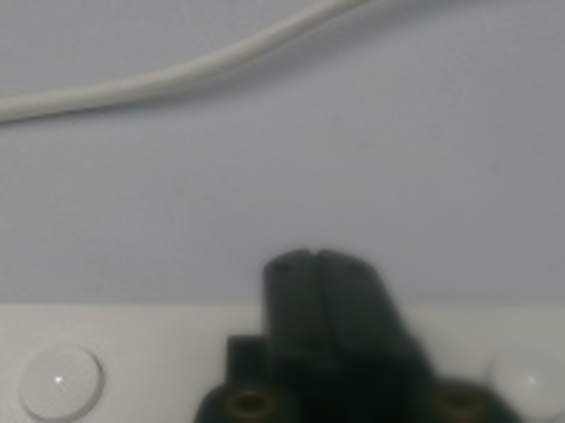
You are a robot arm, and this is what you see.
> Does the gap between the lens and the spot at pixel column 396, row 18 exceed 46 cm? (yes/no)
no
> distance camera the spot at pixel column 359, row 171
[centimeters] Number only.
18.5
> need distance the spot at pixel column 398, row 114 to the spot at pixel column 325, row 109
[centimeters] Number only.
2.3
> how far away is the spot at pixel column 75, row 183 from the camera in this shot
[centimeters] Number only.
17.8
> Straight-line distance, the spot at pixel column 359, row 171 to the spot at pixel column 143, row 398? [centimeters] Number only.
10.1
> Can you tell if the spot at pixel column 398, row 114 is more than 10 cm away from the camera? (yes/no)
yes
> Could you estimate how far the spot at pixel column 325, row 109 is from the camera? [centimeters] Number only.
20.0
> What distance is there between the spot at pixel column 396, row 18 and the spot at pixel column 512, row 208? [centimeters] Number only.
8.9
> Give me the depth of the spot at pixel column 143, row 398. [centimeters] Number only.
10.8
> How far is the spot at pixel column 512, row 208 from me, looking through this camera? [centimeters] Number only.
17.9
